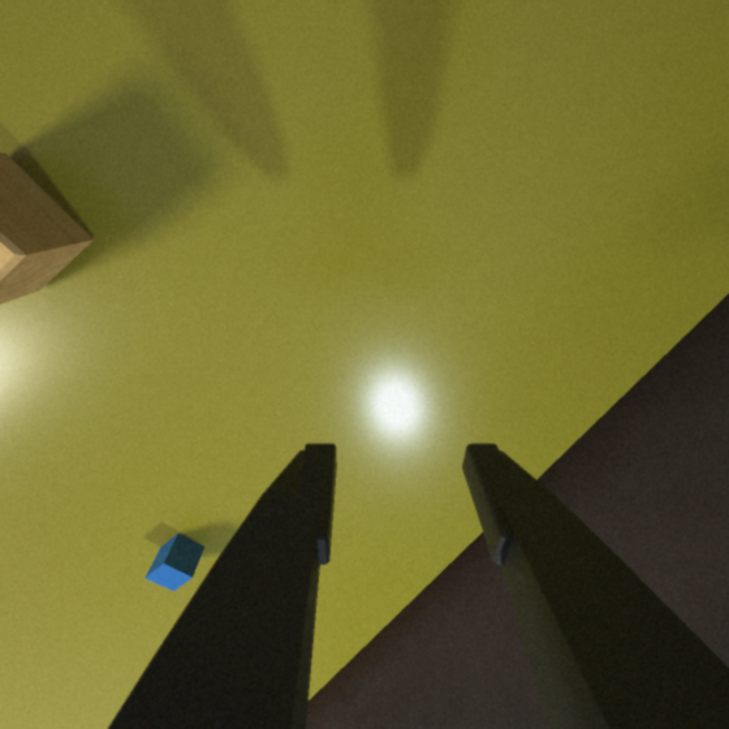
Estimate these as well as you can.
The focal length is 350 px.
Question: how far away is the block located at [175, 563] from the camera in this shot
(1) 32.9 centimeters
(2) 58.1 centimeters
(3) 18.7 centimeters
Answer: (3) 18.7 centimeters

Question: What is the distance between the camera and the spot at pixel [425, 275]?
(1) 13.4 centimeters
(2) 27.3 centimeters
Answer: (1) 13.4 centimeters

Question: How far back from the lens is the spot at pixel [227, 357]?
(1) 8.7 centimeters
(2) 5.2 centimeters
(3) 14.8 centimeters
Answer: (3) 14.8 centimeters

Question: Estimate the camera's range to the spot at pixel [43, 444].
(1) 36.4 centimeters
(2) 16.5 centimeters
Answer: (2) 16.5 centimeters

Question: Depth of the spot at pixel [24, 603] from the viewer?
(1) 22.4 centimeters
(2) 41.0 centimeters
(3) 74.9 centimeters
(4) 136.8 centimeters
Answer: (1) 22.4 centimeters

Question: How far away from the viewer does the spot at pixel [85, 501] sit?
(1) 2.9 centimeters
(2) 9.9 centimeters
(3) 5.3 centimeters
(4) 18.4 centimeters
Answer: (4) 18.4 centimeters

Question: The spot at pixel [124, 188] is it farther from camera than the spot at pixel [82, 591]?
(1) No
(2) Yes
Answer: (1) No

